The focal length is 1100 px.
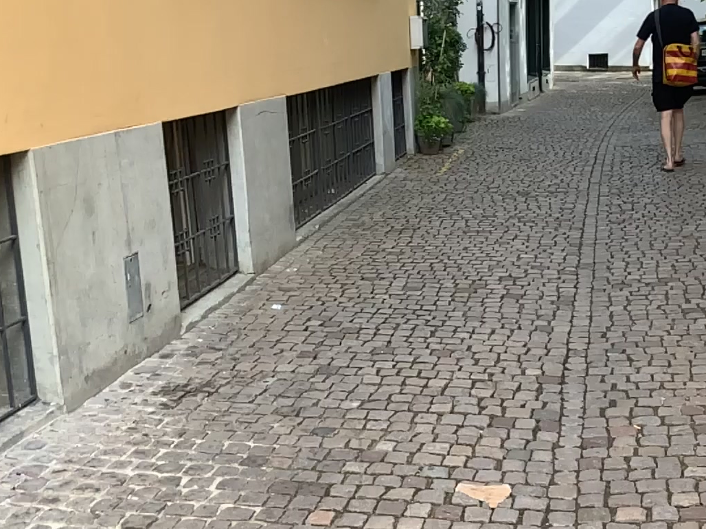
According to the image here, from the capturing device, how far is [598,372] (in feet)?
15.3

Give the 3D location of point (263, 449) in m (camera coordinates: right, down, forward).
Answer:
(-0.32, 0.67, 3.98)

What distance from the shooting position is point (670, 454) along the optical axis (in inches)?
147

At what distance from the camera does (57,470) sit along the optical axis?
3.87 metres

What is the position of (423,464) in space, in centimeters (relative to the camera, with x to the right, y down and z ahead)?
(25, 70, 380)

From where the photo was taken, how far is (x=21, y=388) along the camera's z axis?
4.40 metres

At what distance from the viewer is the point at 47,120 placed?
432 centimetres

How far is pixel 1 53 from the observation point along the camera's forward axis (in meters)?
4.01

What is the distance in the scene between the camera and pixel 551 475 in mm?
3656

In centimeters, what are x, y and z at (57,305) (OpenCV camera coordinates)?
(-115, 16, 443)

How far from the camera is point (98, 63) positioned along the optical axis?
468 centimetres

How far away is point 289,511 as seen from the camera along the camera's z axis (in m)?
3.48
